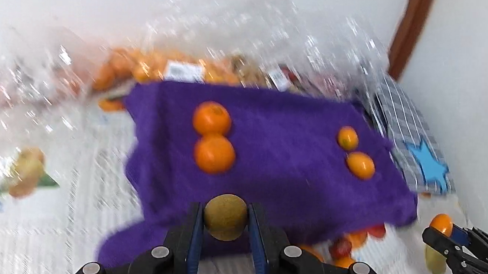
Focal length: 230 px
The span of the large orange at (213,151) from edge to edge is 4 centimetres.
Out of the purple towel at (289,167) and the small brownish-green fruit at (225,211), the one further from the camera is the purple towel.
